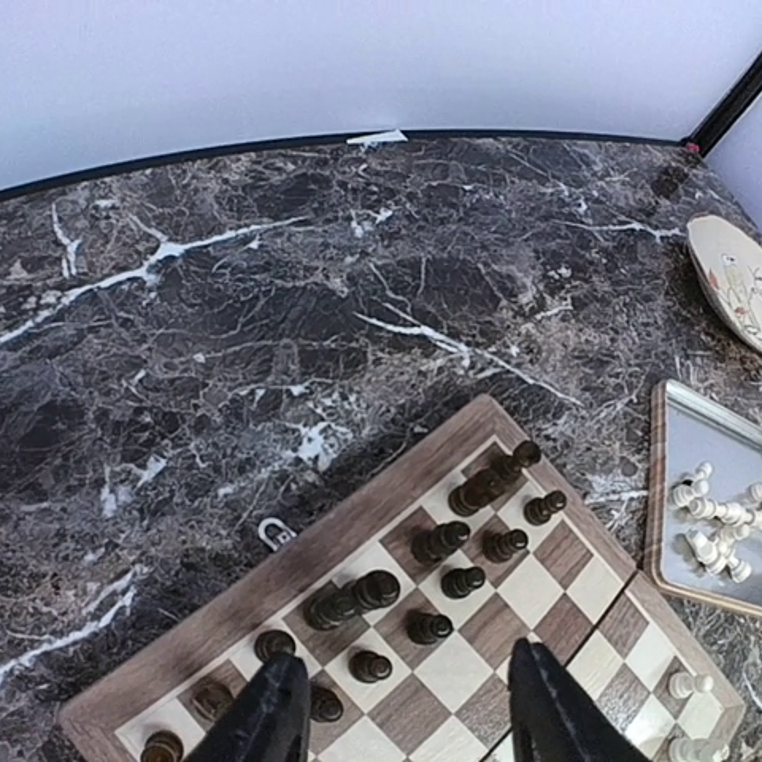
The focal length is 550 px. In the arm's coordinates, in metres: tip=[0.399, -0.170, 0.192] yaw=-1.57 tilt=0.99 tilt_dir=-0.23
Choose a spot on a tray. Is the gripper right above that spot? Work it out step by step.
Tray: at (694, 429)
Where the gripper would land: (291, 671)
Gap right in the picture ≈ 0.309 m
Gap up in the picture ≈ 0.169 m
Picture right, in the arm's axes = (cos(yaw), sin(yaw)) = (cos(-1.57), sin(-1.57)) = (0.001, -1.000)
Picture up, in the arm's axes = (-sin(yaw), cos(yaw)) = (1.000, 0.001)
Move = gap right · picture right + gap up · picture up = 0.309 · (0.001, -1.000) + 0.169 · (1.000, 0.001) = (0.169, -0.309) m
New position = tip + move = (0.399, -0.170) + (0.169, -0.309) = (0.568, -0.479) m
Length of the move = √(0.169² + (-0.309)²) = 0.352 m
Lined up (within 0.02 m)? 0.352 ≥ 0.02, so no
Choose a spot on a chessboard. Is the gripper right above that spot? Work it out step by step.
Chessboard: at (572, 594)
Where the gripper would land: (291, 671)
Gap right in the picture ≈ 0.147 m
Gap up in the picture ≈ 0.039 m
Picture right, in the arm's axes = (cos(yaw), sin(yaw)) = (cos(-1.57), sin(-1.57)) = (0.001, -1.000)
Picture up, in the arm's axes = (-sin(yaw), cos(yaw)) = (1.000, 0.001)
Move = gap right · picture right + gap up · picture up = 0.147 · (0.001, -1.000) + 0.039 · (1.000, 0.001) = (0.039, -0.147) m
New position = tip + move = (0.399, -0.170) + (0.039, -0.147) = (0.438, -0.317) m
Length of the move = √(0.039² + (-0.147)²) = 0.152 m
Lined up (within 0.02 m)? 0.152 ≥ 0.02, so no
